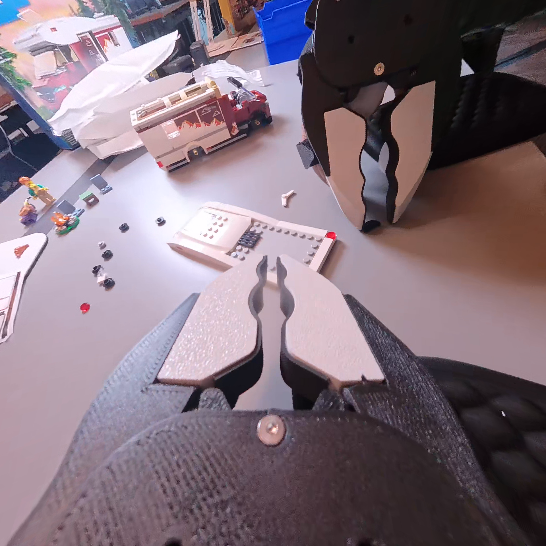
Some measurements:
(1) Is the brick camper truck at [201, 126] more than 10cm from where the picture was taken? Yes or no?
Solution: Yes
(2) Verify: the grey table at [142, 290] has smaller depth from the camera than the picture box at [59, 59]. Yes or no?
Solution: Yes
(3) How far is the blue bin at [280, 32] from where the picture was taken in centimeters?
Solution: 51.1cm
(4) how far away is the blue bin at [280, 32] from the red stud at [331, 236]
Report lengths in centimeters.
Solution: 59.6cm
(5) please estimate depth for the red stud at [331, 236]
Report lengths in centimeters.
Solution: 19.6cm
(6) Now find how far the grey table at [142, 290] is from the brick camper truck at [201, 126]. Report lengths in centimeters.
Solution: 23.9cm
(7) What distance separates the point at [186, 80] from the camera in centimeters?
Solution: 44.0cm
